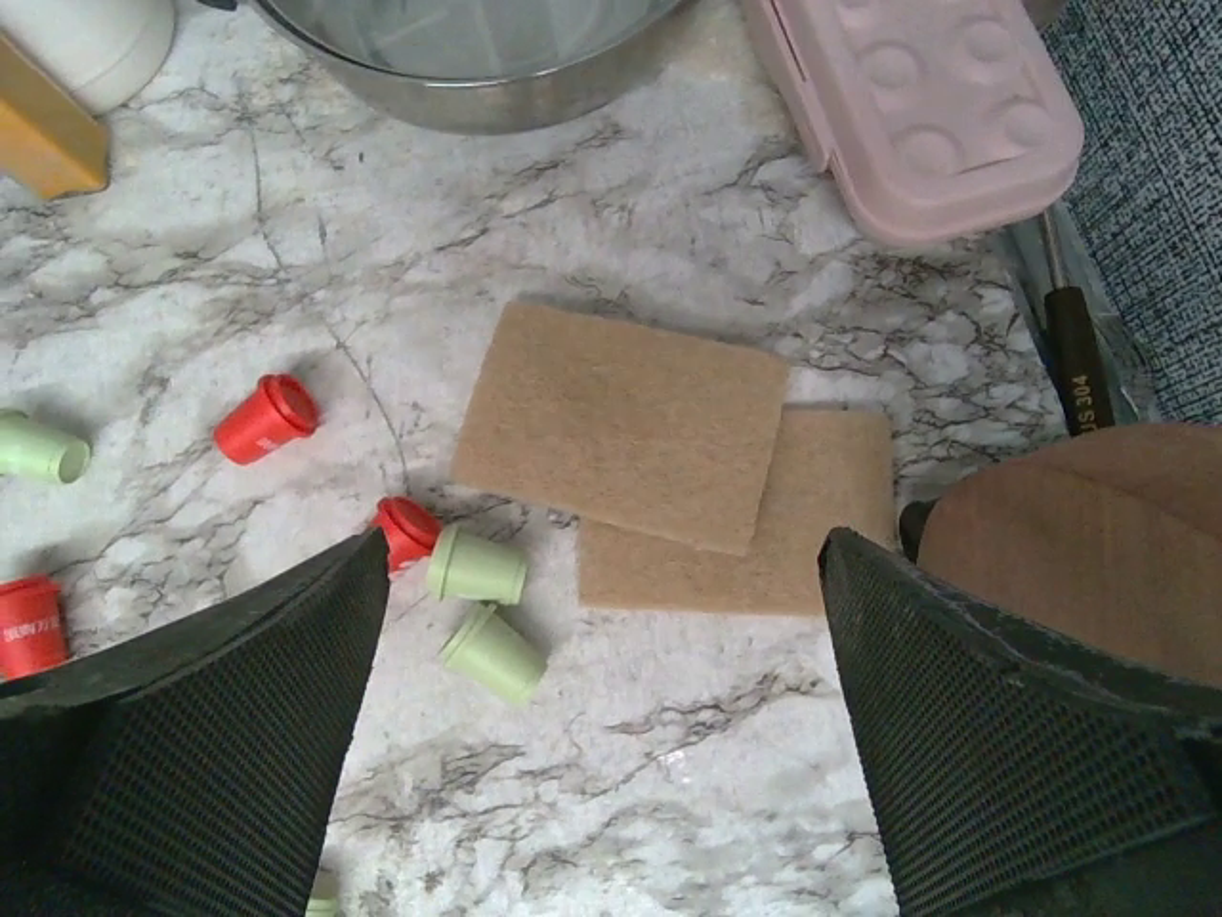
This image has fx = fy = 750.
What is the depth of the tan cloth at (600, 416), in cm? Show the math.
Actual size: about 14.9 cm
Endpoints: (476, 386), (770, 459)
Size in the image = sqrt((770 - 476)^2 + (459 - 386)^2) = 303 px
Depth = focal length * actual size / size in the image = 750 * 14.9 / 303 = 36.9 cm
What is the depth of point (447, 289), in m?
0.40
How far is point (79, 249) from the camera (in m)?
0.42
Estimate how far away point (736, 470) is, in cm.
35.3
